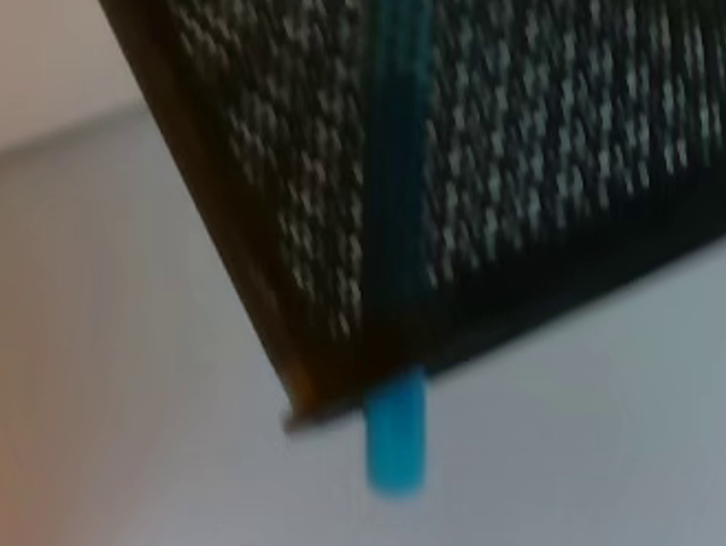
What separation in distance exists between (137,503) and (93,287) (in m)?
0.056

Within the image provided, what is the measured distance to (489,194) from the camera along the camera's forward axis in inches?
5.53

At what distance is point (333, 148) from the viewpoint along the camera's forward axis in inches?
5.65

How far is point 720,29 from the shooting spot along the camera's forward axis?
14.3cm

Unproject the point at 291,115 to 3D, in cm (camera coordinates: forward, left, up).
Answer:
(14.5, 0.8, 1.7)

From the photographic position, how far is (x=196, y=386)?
350mm

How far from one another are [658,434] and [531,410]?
38mm

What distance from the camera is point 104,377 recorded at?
346 mm

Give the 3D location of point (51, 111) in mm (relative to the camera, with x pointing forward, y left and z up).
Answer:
(320, 72, 38)

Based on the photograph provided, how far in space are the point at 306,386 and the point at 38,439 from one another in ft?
0.691

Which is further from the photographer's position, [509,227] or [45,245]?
[45,245]

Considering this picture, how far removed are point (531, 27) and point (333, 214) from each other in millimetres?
29

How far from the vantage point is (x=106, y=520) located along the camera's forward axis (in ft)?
1.112

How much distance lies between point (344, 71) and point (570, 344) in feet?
0.792

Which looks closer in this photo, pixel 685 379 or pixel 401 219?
pixel 401 219

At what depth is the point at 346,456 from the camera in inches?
13.93

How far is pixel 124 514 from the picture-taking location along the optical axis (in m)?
0.340

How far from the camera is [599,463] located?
0.367 m

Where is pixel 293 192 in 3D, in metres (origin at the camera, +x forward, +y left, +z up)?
(0.145, 0.007, 0.009)

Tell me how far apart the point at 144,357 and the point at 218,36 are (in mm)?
211
